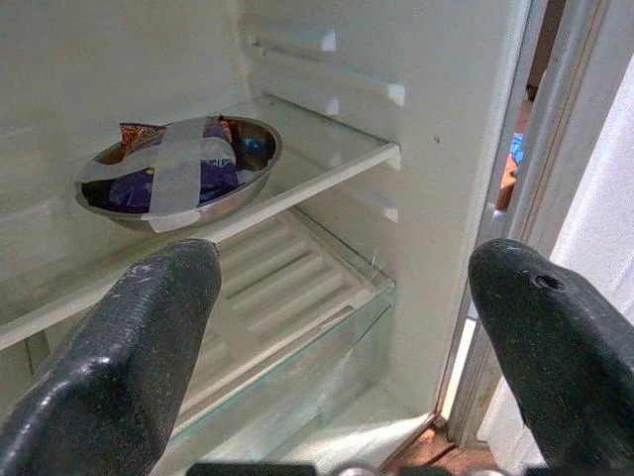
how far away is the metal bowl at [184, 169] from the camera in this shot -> Roughly 31.8 centimetres
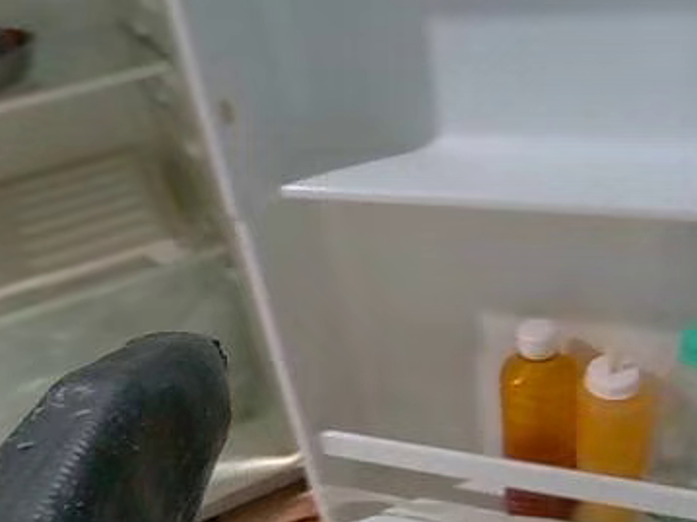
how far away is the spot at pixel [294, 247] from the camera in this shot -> Roughly 55.6 centimetres
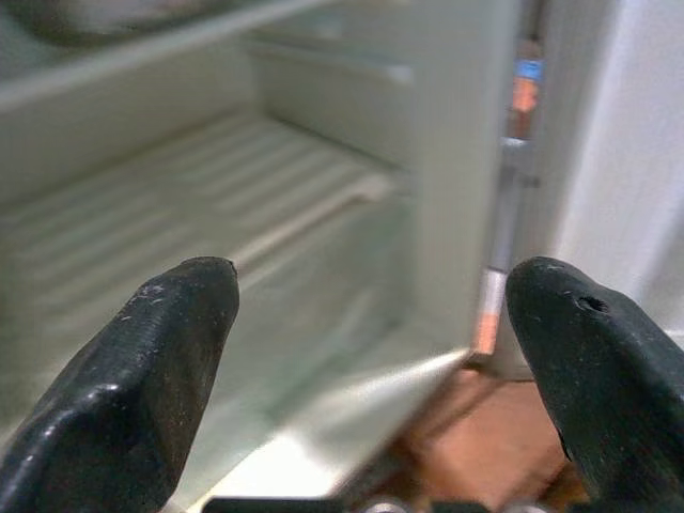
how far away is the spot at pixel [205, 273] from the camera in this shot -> Roughly 8.8 centimetres
